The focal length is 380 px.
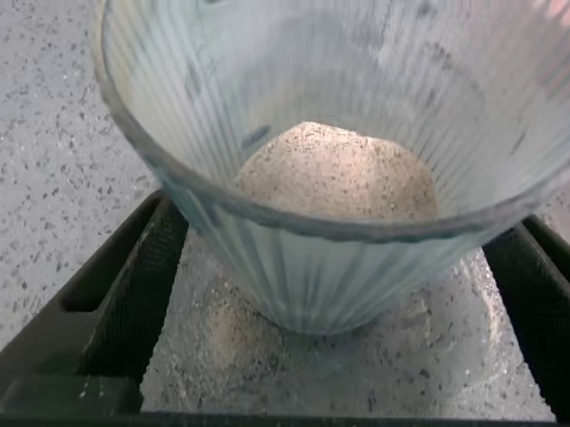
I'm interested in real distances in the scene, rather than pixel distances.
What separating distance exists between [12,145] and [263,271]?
17.6cm

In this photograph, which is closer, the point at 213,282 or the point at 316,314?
the point at 316,314

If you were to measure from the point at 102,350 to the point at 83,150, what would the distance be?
0.137 metres

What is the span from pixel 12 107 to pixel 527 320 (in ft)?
0.774

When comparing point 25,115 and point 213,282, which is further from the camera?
point 25,115

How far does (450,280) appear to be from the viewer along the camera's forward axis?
0.149 m

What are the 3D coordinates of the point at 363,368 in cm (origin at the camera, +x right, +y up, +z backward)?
(2.8, -5.5, -13.6)

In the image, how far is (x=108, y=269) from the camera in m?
0.086

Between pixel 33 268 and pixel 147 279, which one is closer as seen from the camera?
pixel 147 279

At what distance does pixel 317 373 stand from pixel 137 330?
0.238 ft

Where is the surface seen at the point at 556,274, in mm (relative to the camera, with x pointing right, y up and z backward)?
(61, -14, -83)

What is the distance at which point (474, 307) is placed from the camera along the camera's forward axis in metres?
0.144

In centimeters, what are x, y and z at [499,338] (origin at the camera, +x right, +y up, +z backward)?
(8.0, -4.7, -13.9)

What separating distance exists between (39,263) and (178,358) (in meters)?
0.071

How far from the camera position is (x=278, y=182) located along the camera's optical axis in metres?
0.160

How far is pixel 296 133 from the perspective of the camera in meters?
0.167

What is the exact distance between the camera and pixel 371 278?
0.060m

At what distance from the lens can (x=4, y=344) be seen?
0.143 metres

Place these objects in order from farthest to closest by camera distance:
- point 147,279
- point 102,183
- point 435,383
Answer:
point 102,183, point 435,383, point 147,279

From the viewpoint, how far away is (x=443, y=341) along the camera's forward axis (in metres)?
0.139

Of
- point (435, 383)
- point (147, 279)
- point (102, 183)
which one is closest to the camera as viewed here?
point (147, 279)

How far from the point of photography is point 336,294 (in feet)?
0.237
